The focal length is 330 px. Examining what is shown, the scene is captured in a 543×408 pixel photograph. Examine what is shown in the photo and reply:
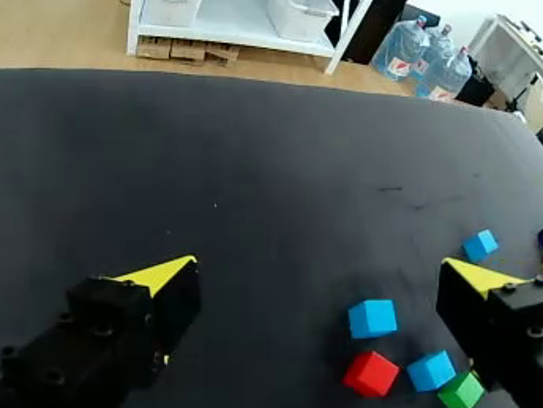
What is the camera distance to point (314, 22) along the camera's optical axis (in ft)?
4.89

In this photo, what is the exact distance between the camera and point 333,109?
446 millimetres

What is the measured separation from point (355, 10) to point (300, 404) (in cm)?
174.9

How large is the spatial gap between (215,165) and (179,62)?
135.0cm

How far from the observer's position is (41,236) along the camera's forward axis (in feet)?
0.77

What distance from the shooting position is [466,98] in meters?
2.07

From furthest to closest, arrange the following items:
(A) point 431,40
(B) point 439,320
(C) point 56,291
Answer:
(A) point 431,40 > (B) point 439,320 > (C) point 56,291

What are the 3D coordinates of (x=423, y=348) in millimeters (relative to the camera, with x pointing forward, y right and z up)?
(291, 146, -154)

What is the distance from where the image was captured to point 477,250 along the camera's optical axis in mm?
359

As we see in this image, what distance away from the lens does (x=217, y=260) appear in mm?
286

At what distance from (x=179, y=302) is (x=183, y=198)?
8.53 inches

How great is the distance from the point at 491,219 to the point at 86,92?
582mm

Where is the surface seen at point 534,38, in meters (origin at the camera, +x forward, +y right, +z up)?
(1.795, 2.102, 1.244)

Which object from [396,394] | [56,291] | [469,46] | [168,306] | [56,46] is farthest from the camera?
[469,46]

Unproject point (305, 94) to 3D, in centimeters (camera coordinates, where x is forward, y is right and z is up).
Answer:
(44.4, 4.6, 15.2)

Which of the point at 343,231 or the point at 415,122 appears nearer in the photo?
the point at 343,231

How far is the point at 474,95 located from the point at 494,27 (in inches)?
29.16

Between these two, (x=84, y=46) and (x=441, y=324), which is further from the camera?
(x=84, y=46)

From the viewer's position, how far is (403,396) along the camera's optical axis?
25.8cm

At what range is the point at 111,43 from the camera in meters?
1.37

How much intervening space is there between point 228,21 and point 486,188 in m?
1.44

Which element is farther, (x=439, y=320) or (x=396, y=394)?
(x=439, y=320)

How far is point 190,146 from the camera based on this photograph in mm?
338
